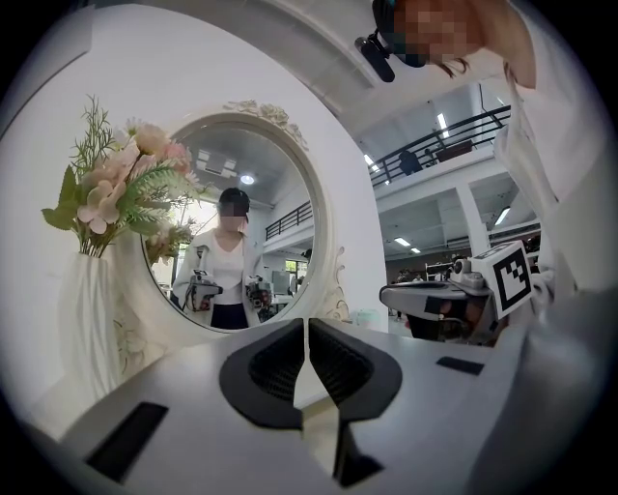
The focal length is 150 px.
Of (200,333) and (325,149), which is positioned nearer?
(200,333)

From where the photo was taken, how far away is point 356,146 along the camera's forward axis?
3.303 feet

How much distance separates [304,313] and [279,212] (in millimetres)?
293

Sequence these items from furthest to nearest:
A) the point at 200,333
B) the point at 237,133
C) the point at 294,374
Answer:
the point at 237,133 > the point at 200,333 > the point at 294,374

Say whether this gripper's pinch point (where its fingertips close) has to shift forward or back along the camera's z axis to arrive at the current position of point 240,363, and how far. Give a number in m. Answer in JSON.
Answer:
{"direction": "back", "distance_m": 0.061}

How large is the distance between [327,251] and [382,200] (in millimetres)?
3062

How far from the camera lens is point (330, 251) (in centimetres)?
43.5

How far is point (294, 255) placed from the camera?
41.9 cm

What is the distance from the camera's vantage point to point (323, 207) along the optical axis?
0.466 metres

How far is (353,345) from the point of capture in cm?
6.5

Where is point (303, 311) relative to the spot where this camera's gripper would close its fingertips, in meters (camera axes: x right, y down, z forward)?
(-0.014, 0.100, 0.227)

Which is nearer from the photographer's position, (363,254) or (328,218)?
(328,218)

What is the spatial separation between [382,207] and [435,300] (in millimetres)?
3228

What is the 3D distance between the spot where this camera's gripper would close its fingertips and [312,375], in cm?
29.5

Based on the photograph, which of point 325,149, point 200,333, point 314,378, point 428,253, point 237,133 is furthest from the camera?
point 428,253

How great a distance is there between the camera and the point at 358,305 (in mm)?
549

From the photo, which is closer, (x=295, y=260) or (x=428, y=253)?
(x=295, y=260)

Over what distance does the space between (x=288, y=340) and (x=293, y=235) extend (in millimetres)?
367

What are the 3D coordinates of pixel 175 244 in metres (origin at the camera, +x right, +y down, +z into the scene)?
(-0.312, -0.010, 0.280)

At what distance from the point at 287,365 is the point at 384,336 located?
0.202 feet

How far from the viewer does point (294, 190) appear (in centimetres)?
46.1

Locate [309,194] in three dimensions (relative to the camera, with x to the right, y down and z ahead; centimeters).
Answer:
(1.1, -18.3, 48.2)

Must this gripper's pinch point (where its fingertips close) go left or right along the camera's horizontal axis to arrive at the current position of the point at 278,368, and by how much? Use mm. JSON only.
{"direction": "left", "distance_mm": 24}

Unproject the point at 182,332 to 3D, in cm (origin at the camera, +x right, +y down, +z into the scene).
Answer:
(-20.6, 13.9, 18.0)

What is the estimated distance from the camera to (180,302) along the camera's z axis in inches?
8.88

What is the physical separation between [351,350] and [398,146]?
4.572 metres

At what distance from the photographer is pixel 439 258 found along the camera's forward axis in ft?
13.532
